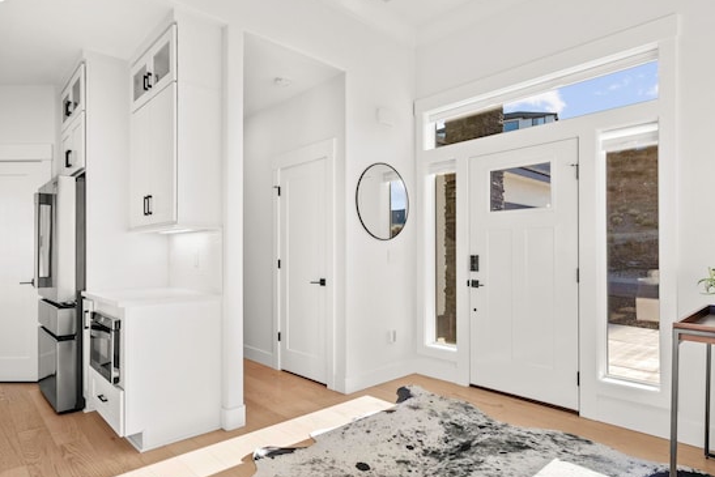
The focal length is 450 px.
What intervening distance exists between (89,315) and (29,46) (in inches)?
79.7

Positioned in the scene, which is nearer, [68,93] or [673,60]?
[673,60]

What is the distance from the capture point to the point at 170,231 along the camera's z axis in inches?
134

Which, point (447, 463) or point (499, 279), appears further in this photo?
point (499, 279)

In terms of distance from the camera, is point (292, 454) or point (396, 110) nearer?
point (292, 454)

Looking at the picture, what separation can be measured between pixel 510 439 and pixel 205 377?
1973 mm

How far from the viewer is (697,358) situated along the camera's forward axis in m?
2.71

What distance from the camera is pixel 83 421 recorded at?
308 cm

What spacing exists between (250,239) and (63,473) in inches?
112

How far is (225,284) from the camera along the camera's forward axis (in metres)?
3.03

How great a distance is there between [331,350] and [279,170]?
1.85 m

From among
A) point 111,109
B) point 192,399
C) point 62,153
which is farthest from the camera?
point 62,153

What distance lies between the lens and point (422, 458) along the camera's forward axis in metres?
2.49

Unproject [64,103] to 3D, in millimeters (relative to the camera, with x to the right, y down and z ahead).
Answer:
(-2565, -1176, 3974)

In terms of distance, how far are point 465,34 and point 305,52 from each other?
1466 mm

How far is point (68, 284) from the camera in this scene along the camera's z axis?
327 centimetres

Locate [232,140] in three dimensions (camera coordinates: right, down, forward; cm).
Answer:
(-85, -66, 308)

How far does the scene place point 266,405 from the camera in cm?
341

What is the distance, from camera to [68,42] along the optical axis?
3.27 meters

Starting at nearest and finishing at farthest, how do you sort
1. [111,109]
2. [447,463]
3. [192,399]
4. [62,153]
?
[447,463]
[192,399]
[111,109]
[62,153]

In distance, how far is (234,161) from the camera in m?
3.08

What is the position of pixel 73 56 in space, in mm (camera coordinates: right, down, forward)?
(-2183, -1395, 3503)

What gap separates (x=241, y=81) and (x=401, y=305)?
236cm
